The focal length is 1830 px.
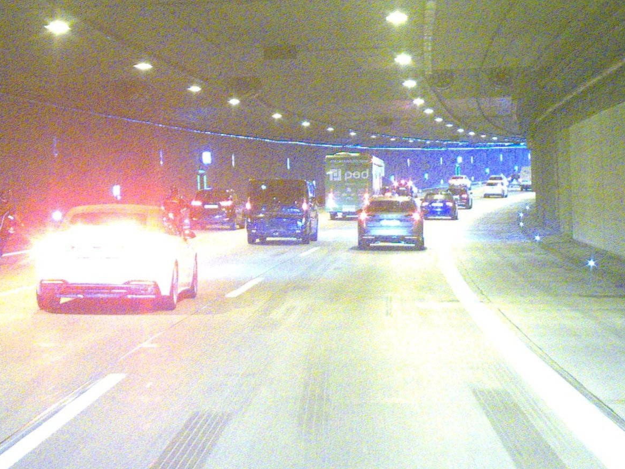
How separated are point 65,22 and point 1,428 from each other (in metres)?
23.7

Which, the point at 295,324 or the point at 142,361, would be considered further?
the point at 295,324

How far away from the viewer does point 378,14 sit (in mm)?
36829

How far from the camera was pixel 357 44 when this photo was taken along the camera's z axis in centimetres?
4446

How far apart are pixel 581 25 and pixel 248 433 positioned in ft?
99.7

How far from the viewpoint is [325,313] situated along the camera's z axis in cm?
2342

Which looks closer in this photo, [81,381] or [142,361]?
[81,381]

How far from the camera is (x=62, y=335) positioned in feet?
63.5

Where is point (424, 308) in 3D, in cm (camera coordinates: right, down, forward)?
(151, 99, 2460)

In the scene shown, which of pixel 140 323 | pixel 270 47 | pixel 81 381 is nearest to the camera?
pixel 81 381

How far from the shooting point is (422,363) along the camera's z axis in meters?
16.6

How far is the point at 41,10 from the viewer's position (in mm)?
34029

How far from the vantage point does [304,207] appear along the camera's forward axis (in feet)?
174

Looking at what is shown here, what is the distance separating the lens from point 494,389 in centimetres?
1441

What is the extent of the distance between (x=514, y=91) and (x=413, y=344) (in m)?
52.9

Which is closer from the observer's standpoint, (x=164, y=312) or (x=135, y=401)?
(x=135, y=401)

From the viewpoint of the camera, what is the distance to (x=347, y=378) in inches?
598

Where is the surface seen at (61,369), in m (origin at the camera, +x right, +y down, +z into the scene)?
(-2.18, 1.16, 15.92)

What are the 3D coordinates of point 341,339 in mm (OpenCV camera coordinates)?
(301, 1090, 19057)

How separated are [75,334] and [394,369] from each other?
4.61 metres

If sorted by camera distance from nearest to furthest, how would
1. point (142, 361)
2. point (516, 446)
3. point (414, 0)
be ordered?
point (516, 446) → point (142, 361) → point (414, 0)

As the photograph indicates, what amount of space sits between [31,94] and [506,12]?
1925 centimetres

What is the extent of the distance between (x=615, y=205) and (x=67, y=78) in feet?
58.6
